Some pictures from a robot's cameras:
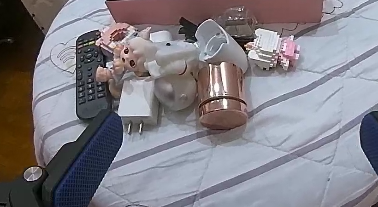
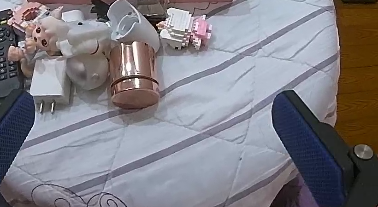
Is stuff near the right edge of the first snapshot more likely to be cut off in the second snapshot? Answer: no
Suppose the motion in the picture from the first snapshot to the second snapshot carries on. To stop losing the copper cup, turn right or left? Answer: left
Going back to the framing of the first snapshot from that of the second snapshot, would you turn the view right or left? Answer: left
